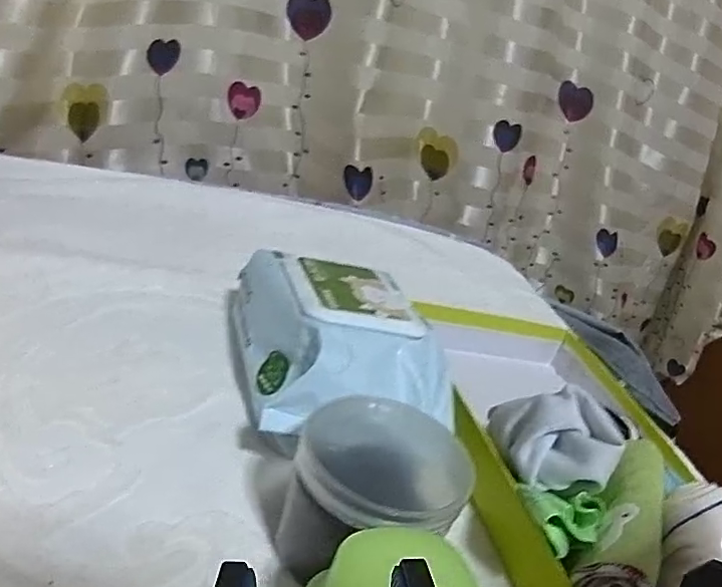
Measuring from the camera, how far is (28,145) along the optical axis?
641 mm

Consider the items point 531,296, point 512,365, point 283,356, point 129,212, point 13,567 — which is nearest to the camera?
point 13,567

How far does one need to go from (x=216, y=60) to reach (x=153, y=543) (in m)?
0.638

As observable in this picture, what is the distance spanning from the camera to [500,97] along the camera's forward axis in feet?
2.706

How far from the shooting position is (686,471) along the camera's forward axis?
13.62 inches

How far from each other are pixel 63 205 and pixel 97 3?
0.303 m

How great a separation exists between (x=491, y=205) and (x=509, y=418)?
0.643 m

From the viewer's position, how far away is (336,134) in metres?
0.795

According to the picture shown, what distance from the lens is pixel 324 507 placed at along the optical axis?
8.14 inches

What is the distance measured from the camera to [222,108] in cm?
75.1

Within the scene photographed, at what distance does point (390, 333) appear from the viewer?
299 millimetres

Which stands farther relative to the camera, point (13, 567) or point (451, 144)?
point (451, 144)

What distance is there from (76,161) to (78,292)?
0.389 meters

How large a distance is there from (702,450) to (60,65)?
1.232 m

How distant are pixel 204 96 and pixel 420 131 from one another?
0.300m

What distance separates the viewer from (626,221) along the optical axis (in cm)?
98.2

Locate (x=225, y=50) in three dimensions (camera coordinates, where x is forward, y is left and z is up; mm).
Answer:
(721, 161, 309)

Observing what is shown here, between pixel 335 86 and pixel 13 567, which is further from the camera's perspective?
pixel 335 86

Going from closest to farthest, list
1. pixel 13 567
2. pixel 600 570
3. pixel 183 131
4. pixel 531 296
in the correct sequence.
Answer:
pixel 13 567 < pixel 600 570 < pixel 531 296 < pixel 183 131

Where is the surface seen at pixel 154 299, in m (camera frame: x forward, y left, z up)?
(0.395, 0.136, -0.001)

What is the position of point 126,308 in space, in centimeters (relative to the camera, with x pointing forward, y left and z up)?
(37.6, 14.9, -0.6)

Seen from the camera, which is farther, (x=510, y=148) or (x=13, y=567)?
(x=510, y=148)

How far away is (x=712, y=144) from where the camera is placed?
0.949m
